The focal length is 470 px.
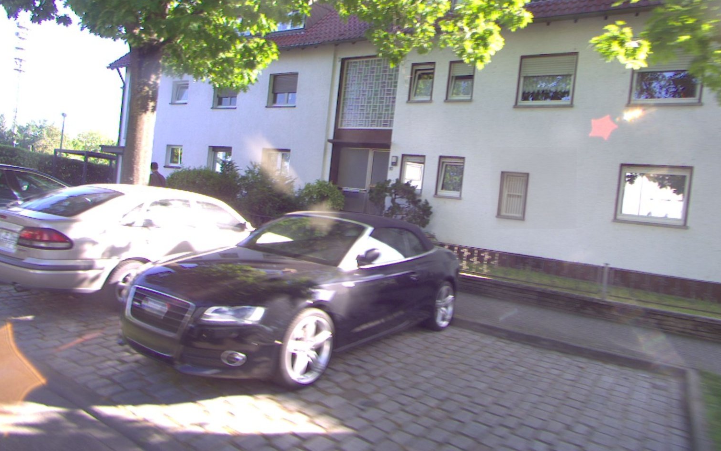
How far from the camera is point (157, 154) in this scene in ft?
72.0

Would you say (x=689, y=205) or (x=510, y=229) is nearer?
(x=689, y=205)

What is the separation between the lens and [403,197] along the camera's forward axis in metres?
14.2

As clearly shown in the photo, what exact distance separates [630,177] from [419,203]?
5.72m

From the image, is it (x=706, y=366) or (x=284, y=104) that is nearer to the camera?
(x=706, y=366)

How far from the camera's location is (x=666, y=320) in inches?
273

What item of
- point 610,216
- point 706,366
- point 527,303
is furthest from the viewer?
point 610,216

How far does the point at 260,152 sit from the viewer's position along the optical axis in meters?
18.4

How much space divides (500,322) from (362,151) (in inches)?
423

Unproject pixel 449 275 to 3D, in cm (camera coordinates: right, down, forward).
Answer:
(117, 64, 616)

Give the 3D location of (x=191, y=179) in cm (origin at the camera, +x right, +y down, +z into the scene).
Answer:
(-538, -142, 1529)

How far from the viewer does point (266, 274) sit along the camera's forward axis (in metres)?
3.95

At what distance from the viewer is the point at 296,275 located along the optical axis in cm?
401

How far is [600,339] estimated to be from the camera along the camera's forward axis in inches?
239

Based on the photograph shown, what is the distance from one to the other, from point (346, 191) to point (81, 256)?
39.6 feet

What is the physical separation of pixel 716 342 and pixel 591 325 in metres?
1.69

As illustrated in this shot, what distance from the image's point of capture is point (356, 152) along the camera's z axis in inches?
654

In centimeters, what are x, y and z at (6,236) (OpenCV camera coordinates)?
(-376, 11, 517)

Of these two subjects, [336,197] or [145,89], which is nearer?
[145,89]

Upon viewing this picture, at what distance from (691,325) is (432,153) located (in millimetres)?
8911

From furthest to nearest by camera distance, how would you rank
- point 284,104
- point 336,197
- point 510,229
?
point 284,104 > point 336,197 > point 510,229

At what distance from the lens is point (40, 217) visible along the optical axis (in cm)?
512

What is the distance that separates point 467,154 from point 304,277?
10.8m
